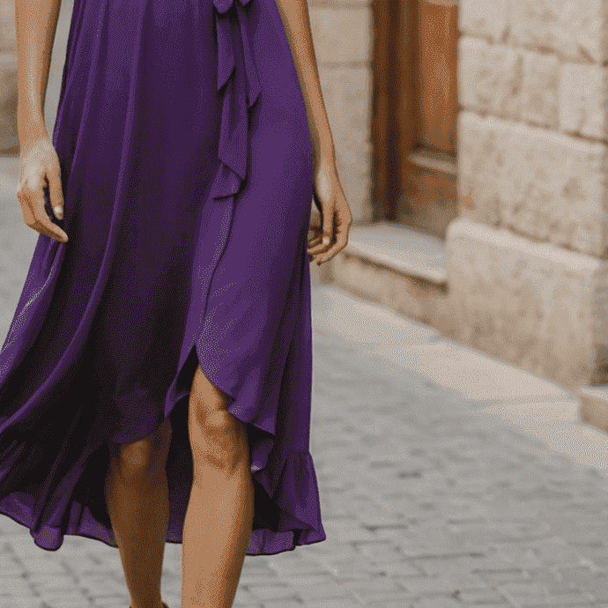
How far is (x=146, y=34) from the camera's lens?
3591 millimetres

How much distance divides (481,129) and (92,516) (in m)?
4.12

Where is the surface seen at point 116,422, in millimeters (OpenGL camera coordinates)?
(-325, -205, -3741)

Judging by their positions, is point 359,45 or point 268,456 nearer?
point 268,456

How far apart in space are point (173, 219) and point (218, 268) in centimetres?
14

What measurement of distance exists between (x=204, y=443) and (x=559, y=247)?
3.82m

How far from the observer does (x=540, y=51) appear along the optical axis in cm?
731

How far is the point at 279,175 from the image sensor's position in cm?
357

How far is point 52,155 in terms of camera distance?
363cm

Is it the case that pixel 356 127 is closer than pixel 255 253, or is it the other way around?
pixel 255 253

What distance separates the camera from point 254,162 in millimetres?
3584

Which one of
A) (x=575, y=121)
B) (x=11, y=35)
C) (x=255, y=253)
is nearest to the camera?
(x=255, y=253)

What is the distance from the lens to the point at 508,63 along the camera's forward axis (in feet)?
24.8

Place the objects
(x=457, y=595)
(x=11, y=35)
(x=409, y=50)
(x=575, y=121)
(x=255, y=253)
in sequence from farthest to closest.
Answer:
(x=11, y=35)
(x=409, y=50)
(x=575, y=121)
(x=457, y=595)
(x=255, y=253)

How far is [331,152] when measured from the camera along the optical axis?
3762 millimetres

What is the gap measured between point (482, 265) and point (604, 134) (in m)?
1.04

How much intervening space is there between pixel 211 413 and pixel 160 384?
21cm

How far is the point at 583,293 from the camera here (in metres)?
6.95

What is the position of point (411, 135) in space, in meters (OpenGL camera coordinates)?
(0.47, 0.74, -9.37)

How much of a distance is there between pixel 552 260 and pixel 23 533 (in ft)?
7.78

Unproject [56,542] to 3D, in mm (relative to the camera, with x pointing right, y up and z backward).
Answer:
(-438, -421, -3840)

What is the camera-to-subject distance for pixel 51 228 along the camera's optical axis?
11.9 ft
